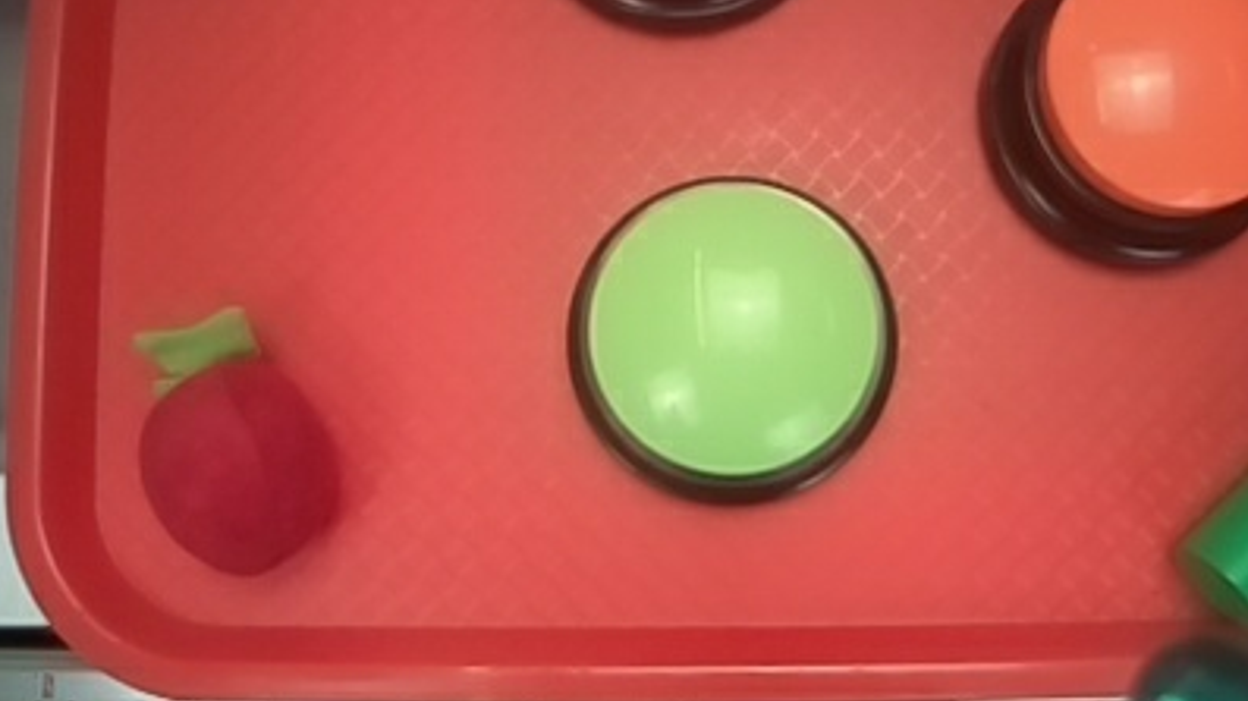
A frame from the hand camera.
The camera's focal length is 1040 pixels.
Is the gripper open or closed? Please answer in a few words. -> Cannot be determined; no gripper is clearly visible.
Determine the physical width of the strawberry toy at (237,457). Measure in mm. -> 44 mm.
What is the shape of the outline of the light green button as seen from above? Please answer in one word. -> Circular
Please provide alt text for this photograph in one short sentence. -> A red tray holds a plush toy and several dome-shaped buttons with dark bases.
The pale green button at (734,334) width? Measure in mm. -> 81 mm.
